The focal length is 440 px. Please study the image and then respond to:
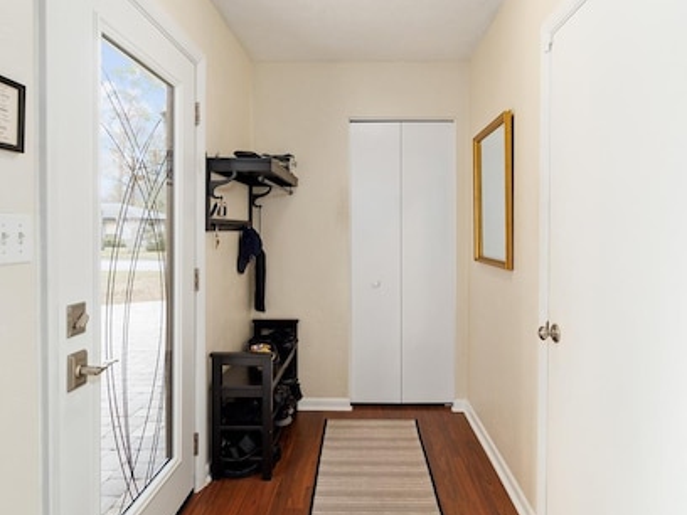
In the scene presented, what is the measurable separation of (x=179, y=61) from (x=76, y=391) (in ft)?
4.79

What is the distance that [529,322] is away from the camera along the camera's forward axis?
1954 mm

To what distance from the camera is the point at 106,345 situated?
1.56 meters

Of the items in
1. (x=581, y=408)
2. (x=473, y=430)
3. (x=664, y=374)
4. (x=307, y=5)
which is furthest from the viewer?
(x=473, y=430)

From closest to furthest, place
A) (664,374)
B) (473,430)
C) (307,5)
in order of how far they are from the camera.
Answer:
1. (664,374)
2. (307,5)
3. (473,430)

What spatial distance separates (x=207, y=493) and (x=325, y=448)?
74cm

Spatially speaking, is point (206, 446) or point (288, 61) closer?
point (206, 446)

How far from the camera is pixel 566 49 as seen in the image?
1551mm

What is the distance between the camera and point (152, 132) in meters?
1.85

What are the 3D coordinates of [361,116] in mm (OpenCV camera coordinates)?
(139, -1059, 3233)

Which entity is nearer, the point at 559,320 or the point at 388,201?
the point at 559,320

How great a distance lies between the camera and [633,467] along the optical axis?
1.20 metres

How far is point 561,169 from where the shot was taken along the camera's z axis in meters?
1.62

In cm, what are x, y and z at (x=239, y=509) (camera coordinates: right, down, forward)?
(-49, 119, 217)

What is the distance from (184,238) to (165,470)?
3.39 ft

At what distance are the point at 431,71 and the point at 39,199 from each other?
277cm

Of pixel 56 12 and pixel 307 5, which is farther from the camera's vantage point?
pixel 307 5

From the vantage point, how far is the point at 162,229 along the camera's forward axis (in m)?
1.95

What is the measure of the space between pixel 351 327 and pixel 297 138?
148cm

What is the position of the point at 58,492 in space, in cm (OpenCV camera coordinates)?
(-78, 64, 128)

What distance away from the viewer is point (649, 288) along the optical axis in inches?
44.1

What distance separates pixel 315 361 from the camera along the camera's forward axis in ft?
11.1

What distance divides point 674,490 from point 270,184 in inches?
106
